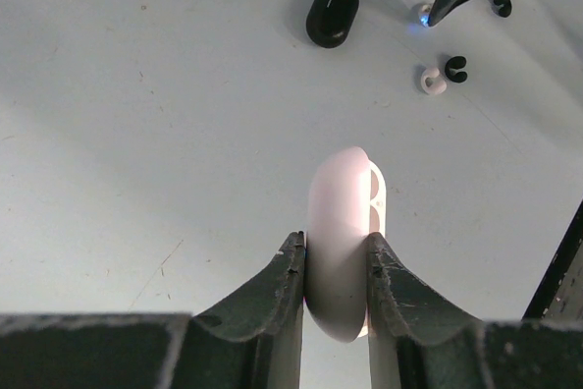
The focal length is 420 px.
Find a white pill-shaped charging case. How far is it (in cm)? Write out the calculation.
Position in the image: (347, 191)
Opposite edges: (339, 340), (350, 149)
Apparent size = √((350 - 339)² + (340 - 149)²) = 191 px
Real size ≈ 6.2 cm
Distance = focal length × real size / apparent size = 420 × 6.2 / 191 = 13.6 cm
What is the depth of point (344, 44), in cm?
39.9
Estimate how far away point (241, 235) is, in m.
0.347
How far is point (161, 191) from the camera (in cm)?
33.1
